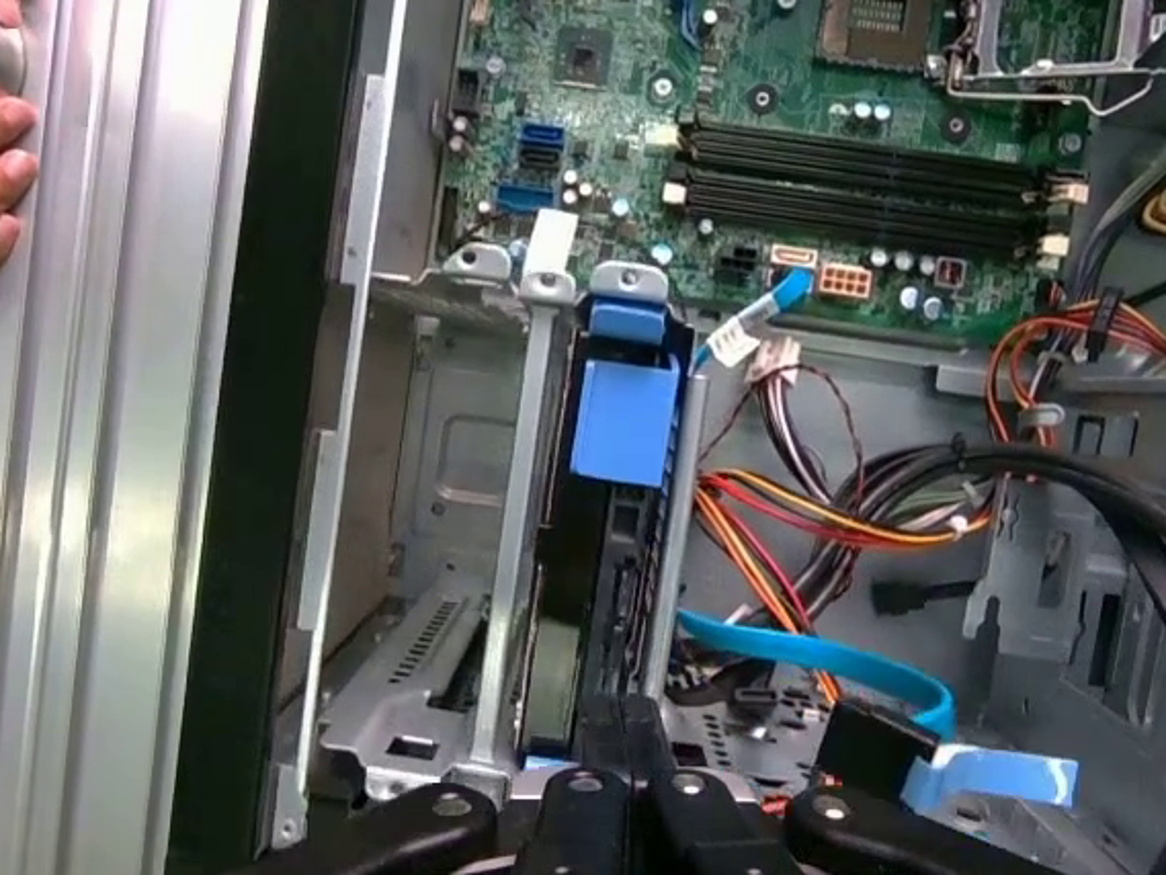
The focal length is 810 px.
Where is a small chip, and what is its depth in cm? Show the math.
Pixel: (585, 52)
Edge pixels: (579, 84), (586, 27)
Span in the image = √((586 − 579)² + (84 − 27)²) = 57 px
True span ≈ 2.2 cm
Distance = focal length × true span ÷ span in the image = 810 × 2.2 ÷ 57 = 31.3 cm
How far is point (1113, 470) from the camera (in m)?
0.263
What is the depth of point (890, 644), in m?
0.335
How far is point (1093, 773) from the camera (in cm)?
25.3
